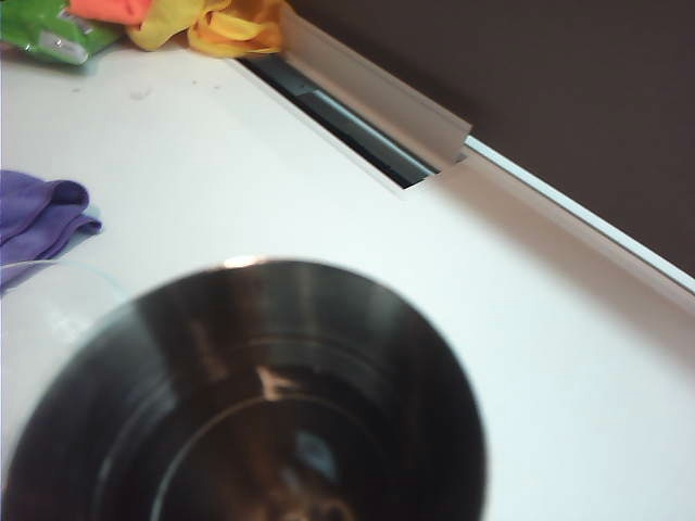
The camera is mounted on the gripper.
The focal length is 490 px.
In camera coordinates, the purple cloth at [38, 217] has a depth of 16.9 in.
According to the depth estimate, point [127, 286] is 16.2 in from the camera.
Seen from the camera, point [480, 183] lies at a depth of 23.4 in.
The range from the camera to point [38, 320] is 14.9 in.
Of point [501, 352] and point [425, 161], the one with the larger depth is point [425, 161].
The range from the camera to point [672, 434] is 15.5 in.
